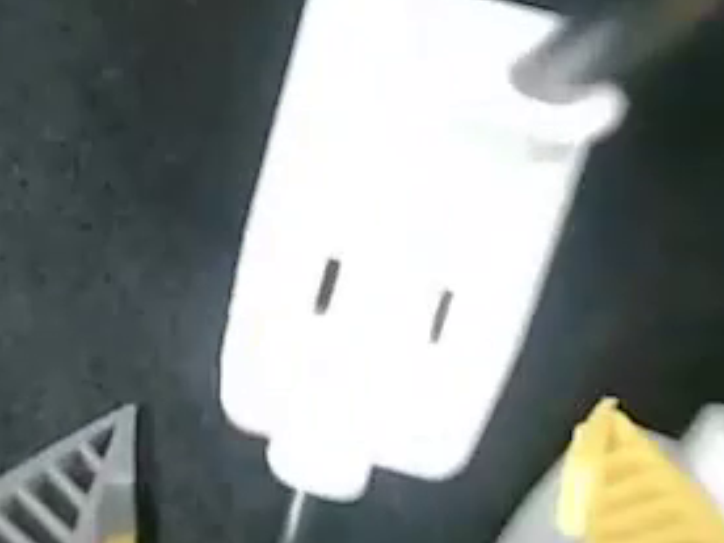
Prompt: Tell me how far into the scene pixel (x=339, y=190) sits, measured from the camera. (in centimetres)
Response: The depth is 12 cm.

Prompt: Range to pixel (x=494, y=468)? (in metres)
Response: Approximately 0.15 m.

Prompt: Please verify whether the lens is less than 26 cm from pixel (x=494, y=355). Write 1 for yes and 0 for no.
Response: 1

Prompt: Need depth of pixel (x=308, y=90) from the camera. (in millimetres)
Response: Close to 117 mm.

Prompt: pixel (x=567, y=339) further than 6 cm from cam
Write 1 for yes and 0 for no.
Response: 1

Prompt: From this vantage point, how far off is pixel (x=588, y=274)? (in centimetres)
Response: Approximately 15 cm.

